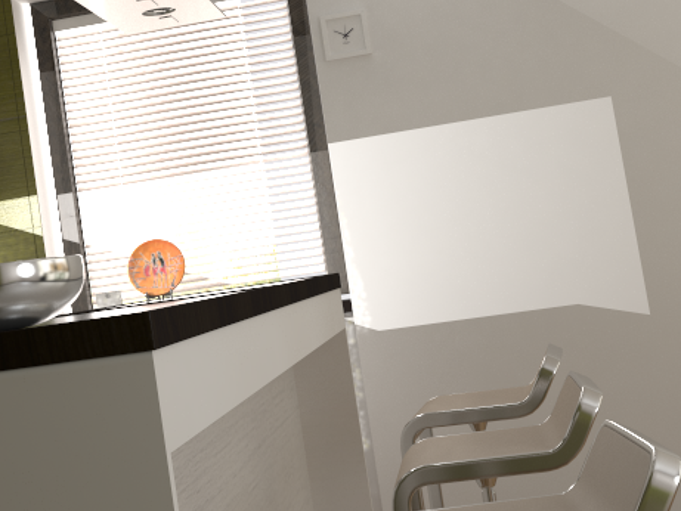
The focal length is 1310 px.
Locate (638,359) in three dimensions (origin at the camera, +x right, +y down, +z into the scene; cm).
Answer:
(112, 39, 510)

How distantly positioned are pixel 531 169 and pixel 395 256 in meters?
0.62

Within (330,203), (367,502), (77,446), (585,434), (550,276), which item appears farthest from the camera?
(330,203)

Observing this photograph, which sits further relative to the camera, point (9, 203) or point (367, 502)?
point (9, 203)

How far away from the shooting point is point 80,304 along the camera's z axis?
18.2 feet

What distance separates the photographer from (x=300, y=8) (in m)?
5.47

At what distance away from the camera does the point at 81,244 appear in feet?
18.3

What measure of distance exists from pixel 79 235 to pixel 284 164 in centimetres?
94

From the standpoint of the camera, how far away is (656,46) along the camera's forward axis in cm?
509

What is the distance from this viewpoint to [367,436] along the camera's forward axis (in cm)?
530

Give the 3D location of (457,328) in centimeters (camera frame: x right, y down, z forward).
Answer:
(45, 28, 516)

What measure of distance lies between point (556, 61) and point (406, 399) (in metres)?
1.43

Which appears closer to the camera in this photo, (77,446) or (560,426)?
(77,446)

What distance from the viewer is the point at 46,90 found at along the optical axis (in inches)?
219

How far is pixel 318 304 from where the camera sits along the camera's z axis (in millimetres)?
3890

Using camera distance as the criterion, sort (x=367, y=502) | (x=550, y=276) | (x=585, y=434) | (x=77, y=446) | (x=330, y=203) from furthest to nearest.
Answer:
(x=330, y=203) → (x=550, y=276) → (x=367, y=502) → (x=585, y=434) → (x=77, y=446)

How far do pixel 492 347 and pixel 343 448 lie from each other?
0.82 metres

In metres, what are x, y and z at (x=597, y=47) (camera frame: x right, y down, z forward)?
(0.98, -0.80, 5.11)

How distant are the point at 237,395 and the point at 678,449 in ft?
10.3

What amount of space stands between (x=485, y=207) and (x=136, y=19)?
5.82ft

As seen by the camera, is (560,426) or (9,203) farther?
(9,203)

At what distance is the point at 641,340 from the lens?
16.7 ft

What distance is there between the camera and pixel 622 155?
16.7 feet
